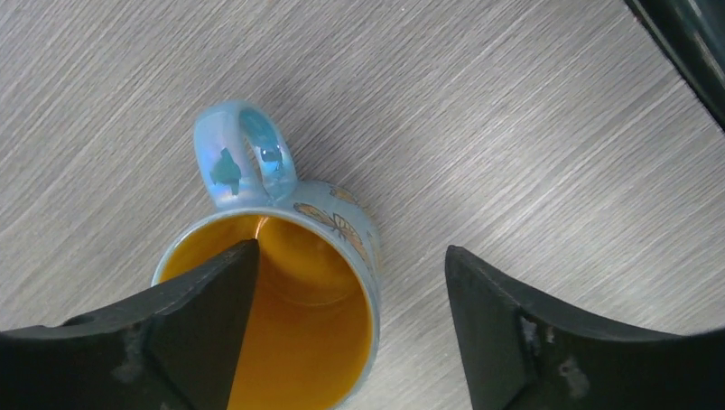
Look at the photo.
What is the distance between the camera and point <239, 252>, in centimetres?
Depth: 13.0 cm.
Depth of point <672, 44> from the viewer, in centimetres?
22.6 cm, roughly.
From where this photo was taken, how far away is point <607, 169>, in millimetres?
Estimated at 237 mm.
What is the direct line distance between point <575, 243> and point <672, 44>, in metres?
roughly 0.126 m
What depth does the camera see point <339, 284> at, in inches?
I'd estimate 9.5 in.
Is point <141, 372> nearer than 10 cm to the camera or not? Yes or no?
Yes.
